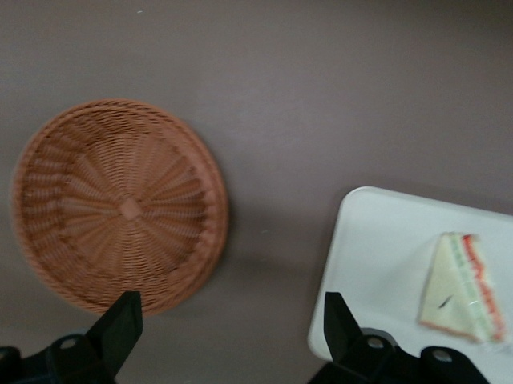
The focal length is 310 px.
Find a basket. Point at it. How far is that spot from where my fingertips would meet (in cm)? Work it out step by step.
Where the fingertips would meet: pixel (235, 295), depth ≈ 16.3 cm
Basket: pixel (120, 203), depth ≈ 44.7 cm
Ahead = object depth − fingertip depth = 44.7 − 16.3 = 28.4 cm
Right of the fingertips ≈ -18.7 cm
Down from the fingertips ≈ -4.2 cm
Total distance = √(ahead² + right² + down²) = √(28.4² + (-18.7)² + (-4.2)²) = 34.3 cm
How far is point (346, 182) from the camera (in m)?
0.443
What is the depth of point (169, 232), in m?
0.448
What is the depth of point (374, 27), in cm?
41.9
